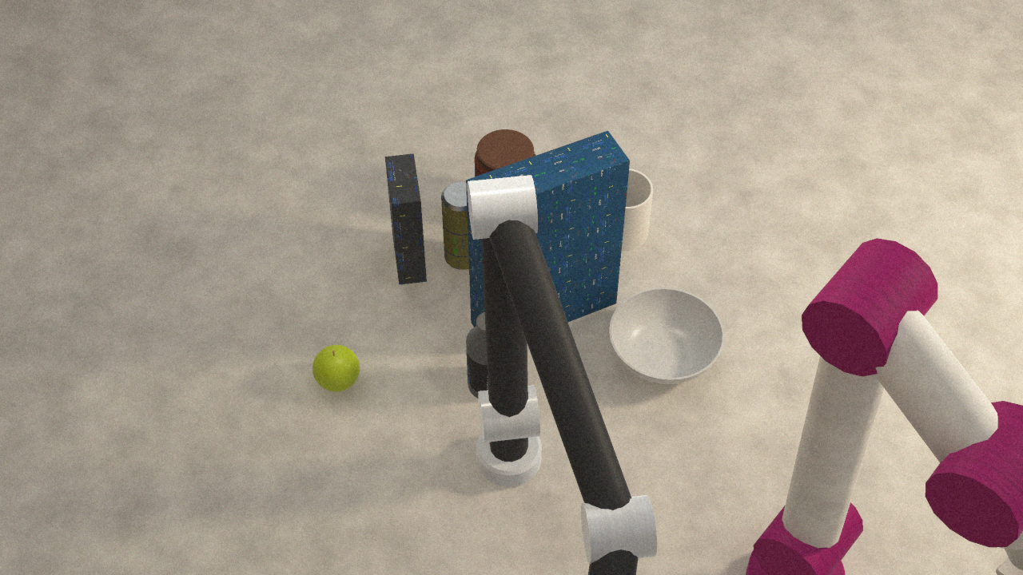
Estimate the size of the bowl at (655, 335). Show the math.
Actual size: about 15.2 cm
Opposite edges: (610, 335), (724, 335)
Size in pixels = 724 - 610 = 114 px
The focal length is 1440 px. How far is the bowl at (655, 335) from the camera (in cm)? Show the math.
Depth = focal length * actual size / size in pixels = 1440 * 15.2 / 114 = 192.0 cm
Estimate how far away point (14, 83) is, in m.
2.275
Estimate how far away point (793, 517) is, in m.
1.577
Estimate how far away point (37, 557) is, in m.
1.756
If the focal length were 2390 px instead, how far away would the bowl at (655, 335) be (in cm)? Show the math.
Depth = focal length * actual size / size in pixels = 2390 * 15.2 / 114 = 318.7 cm
